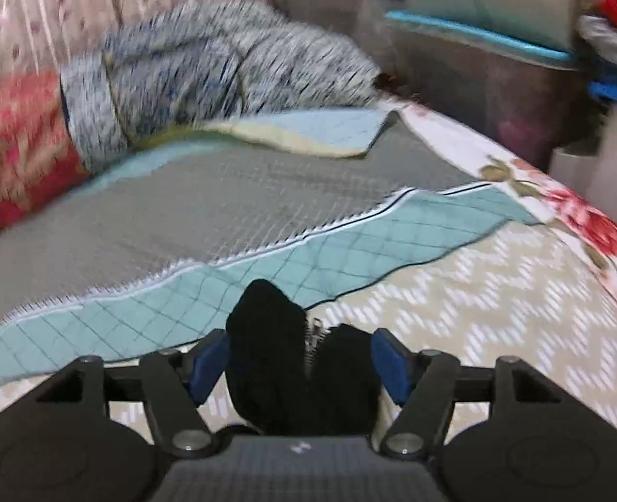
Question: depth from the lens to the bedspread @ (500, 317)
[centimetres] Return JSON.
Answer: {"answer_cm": 23.9}

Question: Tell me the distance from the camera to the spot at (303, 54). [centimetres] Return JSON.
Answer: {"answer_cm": 52.2}

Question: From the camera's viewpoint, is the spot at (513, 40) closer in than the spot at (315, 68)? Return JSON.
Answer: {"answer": true}

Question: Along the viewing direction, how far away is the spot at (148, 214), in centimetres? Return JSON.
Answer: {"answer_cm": 40.6}

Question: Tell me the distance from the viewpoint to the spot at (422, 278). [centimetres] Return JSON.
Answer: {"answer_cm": 27.8}

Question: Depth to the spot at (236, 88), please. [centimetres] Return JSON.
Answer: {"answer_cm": 51.8}

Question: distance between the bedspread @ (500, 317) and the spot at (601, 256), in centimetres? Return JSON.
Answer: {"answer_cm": 14.4}

